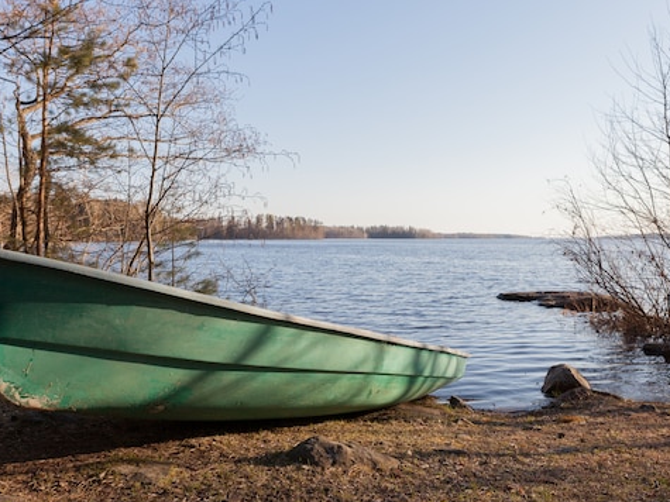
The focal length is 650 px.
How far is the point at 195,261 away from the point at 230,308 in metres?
6.48

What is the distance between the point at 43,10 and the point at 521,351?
10.6m

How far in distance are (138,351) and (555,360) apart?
10.4 m

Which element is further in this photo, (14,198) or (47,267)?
(14,198)

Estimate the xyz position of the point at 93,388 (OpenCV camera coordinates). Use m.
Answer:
(-1.48, 0.85, 3.99)

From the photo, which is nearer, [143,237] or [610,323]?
[143,237]

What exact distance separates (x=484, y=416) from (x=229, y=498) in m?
4.22

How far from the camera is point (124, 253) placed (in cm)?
1016

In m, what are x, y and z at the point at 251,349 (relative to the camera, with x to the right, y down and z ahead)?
(-0.58, 0.68, 4.51)

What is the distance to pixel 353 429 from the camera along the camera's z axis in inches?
221

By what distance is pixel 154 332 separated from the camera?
4.05m

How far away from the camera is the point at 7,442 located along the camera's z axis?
4.50 metres

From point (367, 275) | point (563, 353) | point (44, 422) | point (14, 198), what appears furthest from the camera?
point (367, 275)

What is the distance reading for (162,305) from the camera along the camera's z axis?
402 centimetres

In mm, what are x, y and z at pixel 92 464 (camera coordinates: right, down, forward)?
(-1496, 1318, 4008)

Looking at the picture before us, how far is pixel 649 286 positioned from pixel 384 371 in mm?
10138

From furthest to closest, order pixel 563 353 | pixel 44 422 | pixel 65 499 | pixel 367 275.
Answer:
pixel 367 275
pixel 563 353
pixel 44 422
pixel 65 499

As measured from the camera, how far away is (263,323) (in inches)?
178

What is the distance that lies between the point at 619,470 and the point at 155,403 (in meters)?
3.16

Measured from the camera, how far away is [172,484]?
11.9 ft

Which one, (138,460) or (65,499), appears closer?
(65,499)

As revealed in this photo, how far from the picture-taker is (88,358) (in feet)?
12.9

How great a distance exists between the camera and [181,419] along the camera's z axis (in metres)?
4.62
